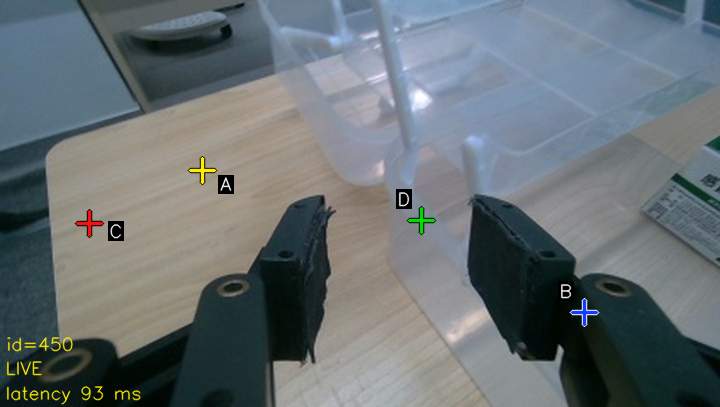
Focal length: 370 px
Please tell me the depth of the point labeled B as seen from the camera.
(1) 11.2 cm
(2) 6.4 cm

2

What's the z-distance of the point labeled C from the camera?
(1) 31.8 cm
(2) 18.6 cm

1

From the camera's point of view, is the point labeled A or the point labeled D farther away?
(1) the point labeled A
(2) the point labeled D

1

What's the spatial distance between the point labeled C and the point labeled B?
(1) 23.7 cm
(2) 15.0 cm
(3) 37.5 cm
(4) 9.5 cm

3

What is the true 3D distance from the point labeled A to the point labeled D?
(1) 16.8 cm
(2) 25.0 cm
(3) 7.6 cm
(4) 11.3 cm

2

